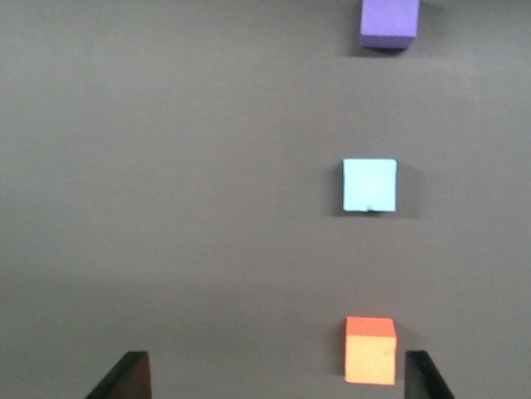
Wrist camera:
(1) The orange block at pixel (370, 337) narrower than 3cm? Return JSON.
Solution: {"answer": false}
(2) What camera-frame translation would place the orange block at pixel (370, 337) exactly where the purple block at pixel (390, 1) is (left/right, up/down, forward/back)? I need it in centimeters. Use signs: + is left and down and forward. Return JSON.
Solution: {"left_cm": -1.4, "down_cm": -38.8, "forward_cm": -5.4}
